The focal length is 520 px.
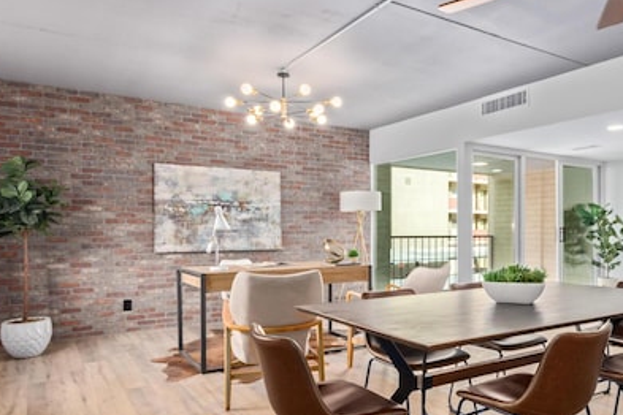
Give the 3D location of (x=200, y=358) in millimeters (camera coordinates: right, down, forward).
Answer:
(-895, 1256, 4454)

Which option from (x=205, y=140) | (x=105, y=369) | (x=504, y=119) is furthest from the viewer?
(x=205, y=140)

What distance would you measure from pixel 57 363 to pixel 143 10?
2.99 meters

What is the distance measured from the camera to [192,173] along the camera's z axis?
6.27 m

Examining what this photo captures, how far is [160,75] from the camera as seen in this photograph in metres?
5.16

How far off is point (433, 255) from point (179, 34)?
14.1 feet

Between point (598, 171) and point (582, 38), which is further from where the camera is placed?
point (598, 171)

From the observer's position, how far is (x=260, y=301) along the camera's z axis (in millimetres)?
3410

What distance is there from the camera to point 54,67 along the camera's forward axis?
16.5ft

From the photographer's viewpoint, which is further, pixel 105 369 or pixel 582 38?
pixel 105 369

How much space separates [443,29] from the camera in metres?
3.71

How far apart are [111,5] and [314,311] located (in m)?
2.47

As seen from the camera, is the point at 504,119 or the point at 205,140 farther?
the point at 205,140

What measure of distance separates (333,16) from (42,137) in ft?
11.6

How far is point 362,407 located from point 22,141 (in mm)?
4887

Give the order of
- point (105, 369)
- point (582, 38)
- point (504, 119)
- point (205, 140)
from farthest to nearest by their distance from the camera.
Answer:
point (205, 140) → point (504, 119) → point (105, 369) → point (582, 38)

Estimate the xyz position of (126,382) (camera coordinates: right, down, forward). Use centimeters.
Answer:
(-134, 129, 402)

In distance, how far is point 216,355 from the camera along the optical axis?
4689 millimetres

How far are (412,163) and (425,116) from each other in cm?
71

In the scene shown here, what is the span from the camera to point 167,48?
14.4 ft

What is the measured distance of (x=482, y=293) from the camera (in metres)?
3.00

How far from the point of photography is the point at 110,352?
16.4 feet

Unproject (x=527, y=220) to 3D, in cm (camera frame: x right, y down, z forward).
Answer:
(277, 17, 638)
